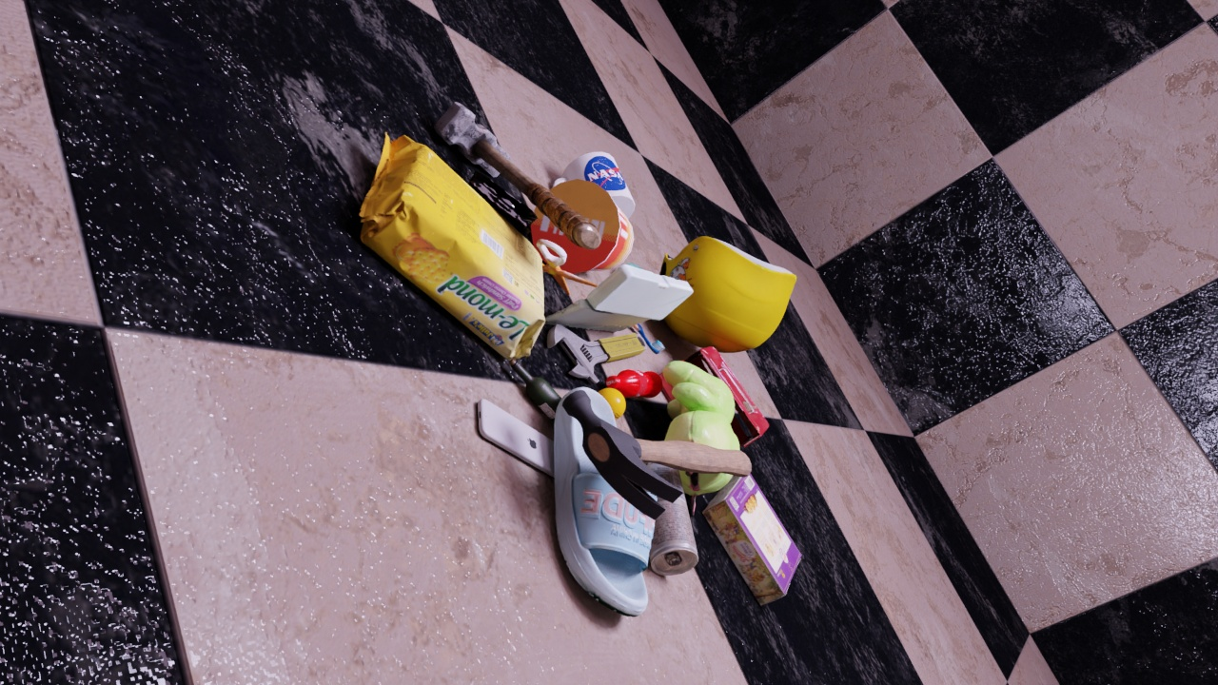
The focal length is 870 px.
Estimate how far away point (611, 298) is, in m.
1.10
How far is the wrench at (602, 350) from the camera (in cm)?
115.4
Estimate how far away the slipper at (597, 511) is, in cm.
87.5
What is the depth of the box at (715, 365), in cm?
129.8
